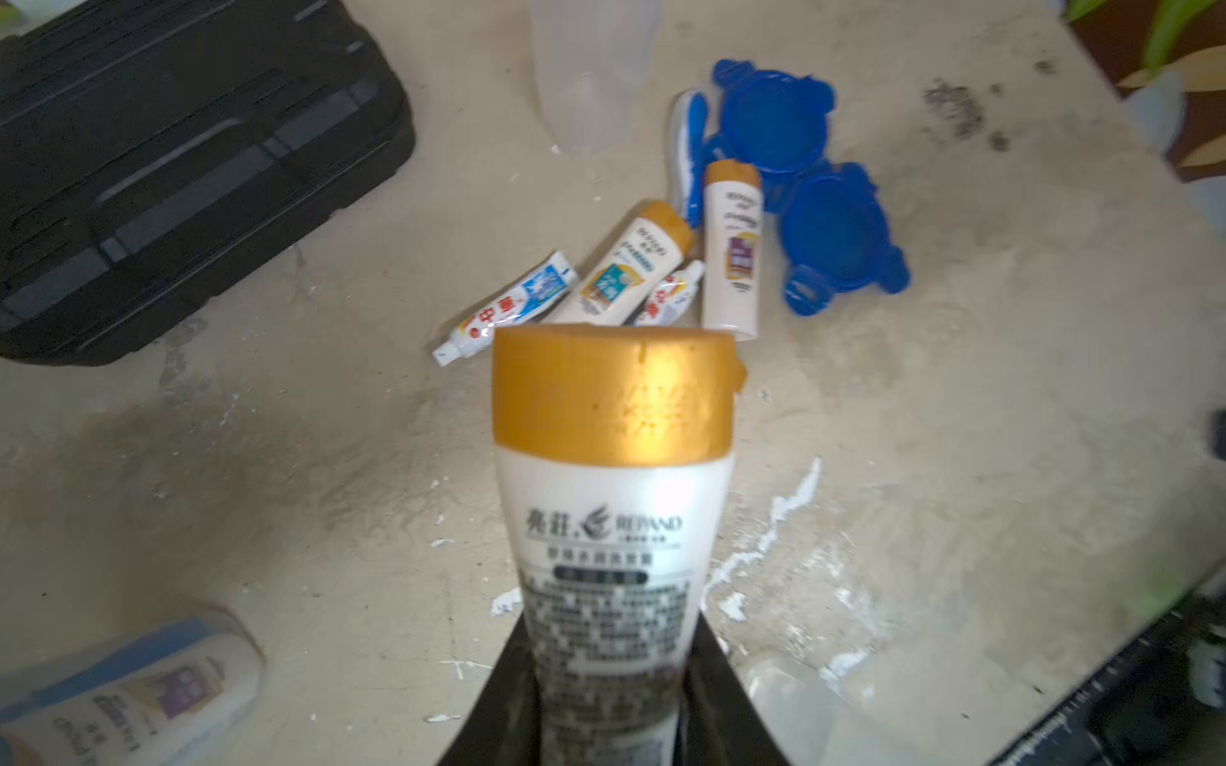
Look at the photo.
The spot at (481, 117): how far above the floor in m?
~0.000 metres

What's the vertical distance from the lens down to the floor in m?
~0.281 metres

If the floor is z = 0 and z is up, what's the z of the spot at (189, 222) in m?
~0.060 metres

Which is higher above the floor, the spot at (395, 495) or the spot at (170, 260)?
the spot at (170, 260)

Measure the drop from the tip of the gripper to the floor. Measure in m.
~0.178 metres

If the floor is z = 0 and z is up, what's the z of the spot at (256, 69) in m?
~0.068 metres

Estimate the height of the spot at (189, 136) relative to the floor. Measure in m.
~0.068 metres

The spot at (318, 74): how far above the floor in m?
~0.067 metres

